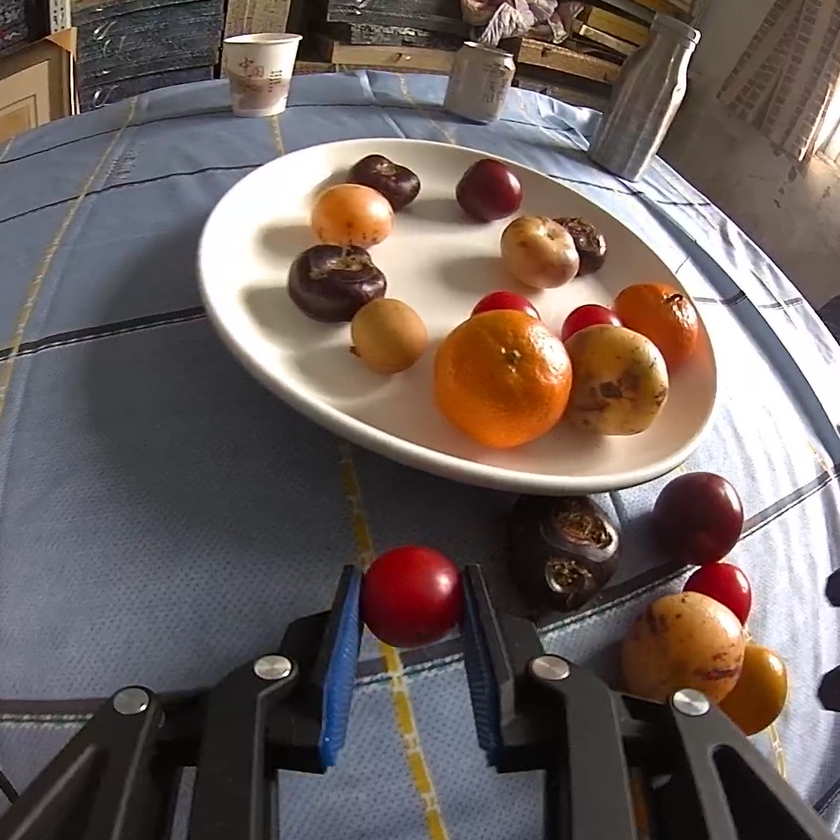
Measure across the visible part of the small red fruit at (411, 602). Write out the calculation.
Actual span ≈ 2.7 cm
Edge pixels: (411, 544), (411, 647)
Apparent span = 647 - 544 = 103 px
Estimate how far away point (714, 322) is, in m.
0.281
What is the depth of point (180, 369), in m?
0.175
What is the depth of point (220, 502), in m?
0.152
